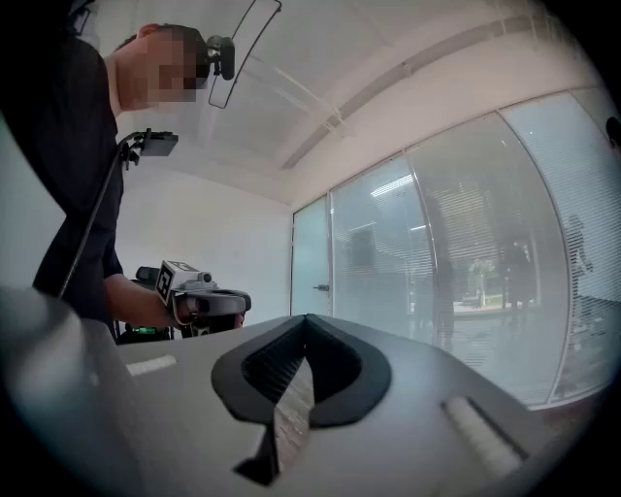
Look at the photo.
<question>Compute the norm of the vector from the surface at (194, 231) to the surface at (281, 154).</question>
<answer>It comes to 1.97 m.</answer>
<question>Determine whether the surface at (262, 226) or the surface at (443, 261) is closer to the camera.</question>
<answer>The surface at (443, 261), by the look of it.</answer>
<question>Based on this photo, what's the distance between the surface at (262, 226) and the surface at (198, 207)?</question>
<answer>Just about 1.00 m.</answer>
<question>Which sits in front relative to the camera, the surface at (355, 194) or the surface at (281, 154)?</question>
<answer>That would be the surface at (355, 194).</answer>
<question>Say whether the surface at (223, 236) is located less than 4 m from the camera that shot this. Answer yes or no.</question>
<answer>Yes</answer>
